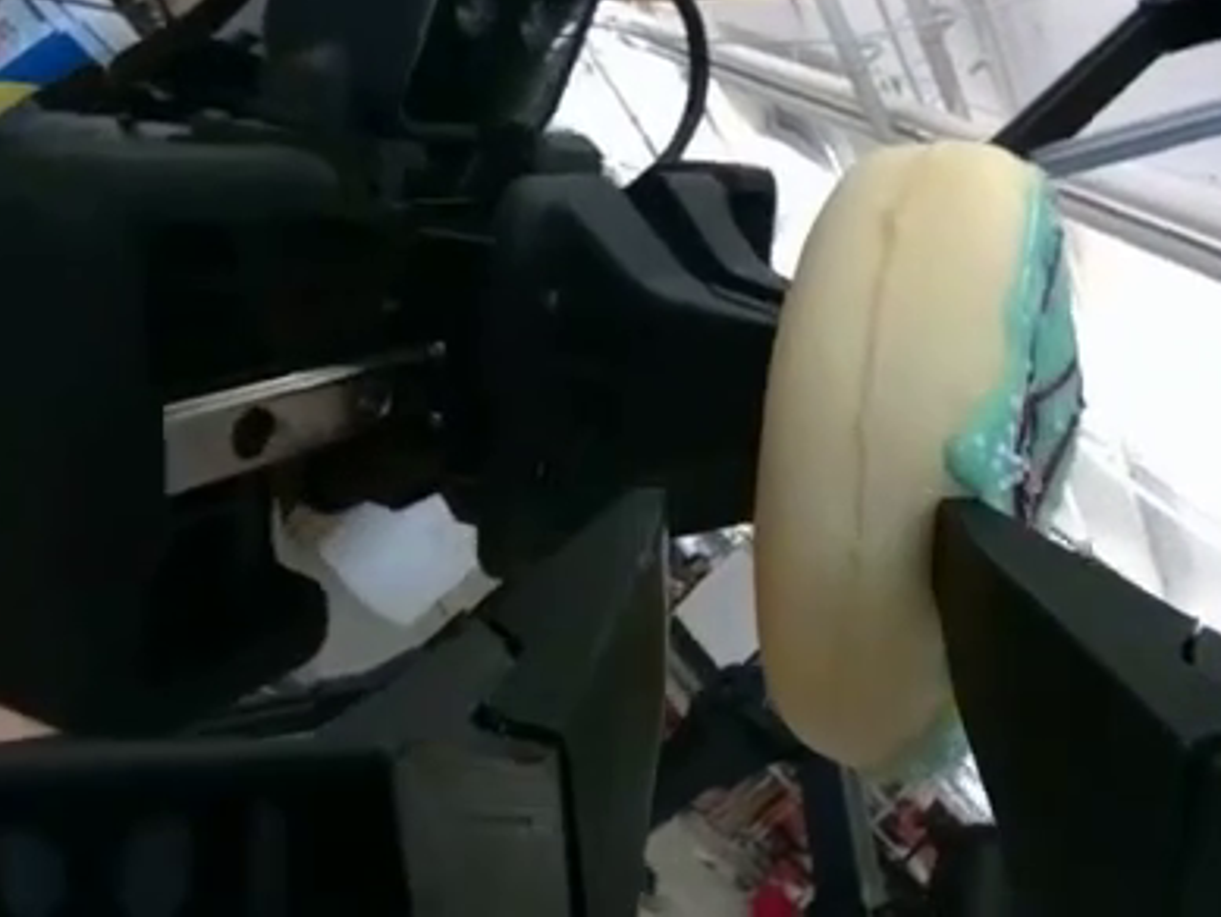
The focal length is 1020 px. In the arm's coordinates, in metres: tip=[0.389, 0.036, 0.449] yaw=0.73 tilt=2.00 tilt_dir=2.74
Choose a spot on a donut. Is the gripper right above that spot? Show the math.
Donut: at (889, 478)
Going straight down, the gripper lands at: (818, 539)
Error right in the picture ~ 0.001 m
Error up in the picture ~ -0.003 m
Picture right, in the arm's axes = (cos(yaw), sin(yaw)) = (cos(0.73), sin(0.73)) = (0.745, 0.667)
Picture up, in the arm's axes = (-sin(yaw), cos(yaw)) = (-0.667, 0.745)
Move = error right * picture right + error up * picture up = 0.001 * (0.745, 0.667) + (-0.003) * (-0.667, 0.745) = (0.003, -0.002) m
Goal = tip + move = (0.389, 0.036) + (0.003, -0.002) = (0.392, 0.034) m
Distance to move = sqrt(0.003**2 + (-0.002)**2) = 0.004 m
Lined up (within 0.02 m)? 0.004 < 0.02, so yes
